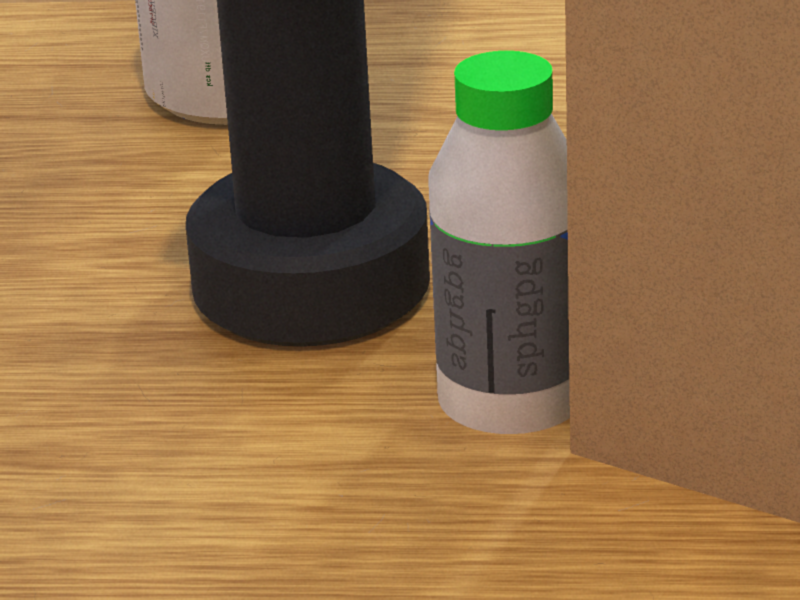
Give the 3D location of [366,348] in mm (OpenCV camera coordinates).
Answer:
(-11, 17, 817)

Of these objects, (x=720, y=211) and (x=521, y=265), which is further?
(x=521, y=265)

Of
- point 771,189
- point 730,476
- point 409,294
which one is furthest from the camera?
point 409,294

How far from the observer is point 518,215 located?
0.73 metres

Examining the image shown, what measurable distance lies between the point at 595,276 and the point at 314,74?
0.13 meters

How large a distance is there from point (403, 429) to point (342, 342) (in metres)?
0.06

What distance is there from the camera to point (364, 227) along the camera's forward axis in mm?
819

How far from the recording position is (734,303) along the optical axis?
0.69m

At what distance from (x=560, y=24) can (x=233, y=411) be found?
33.1 centimetres

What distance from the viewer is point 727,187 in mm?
678

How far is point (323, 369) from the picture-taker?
31.75 inches

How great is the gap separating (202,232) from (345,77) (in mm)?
77

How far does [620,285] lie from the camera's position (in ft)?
2.34

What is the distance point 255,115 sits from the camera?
2.613ft

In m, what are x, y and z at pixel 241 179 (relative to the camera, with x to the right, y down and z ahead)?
(-0.054, -0.041, 0.816)

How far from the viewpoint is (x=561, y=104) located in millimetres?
978

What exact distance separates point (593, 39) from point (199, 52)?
0.31m

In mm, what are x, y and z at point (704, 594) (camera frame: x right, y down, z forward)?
(88, 85, 689)

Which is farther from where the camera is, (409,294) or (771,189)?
(409,294)

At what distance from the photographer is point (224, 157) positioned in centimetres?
95.0

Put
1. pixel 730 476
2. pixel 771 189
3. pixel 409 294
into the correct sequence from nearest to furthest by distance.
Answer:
pixel 771 189 → pixel 730 476 → pixel 409 294

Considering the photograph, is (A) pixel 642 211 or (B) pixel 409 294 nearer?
(A) pixel 642 211

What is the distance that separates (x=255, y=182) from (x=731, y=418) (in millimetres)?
192
